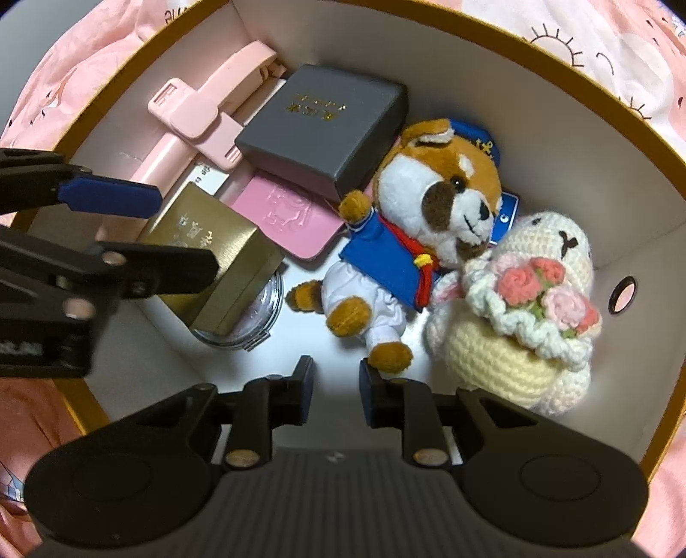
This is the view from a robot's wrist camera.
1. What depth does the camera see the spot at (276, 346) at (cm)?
18.5 centimeters.
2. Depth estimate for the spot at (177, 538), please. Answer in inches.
1.2 inches.
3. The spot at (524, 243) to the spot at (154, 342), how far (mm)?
218 millimeters.
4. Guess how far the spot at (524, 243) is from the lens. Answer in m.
0.130 meters.
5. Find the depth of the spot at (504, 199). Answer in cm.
16.5 centimeters.
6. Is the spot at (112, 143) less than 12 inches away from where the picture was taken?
Yes.
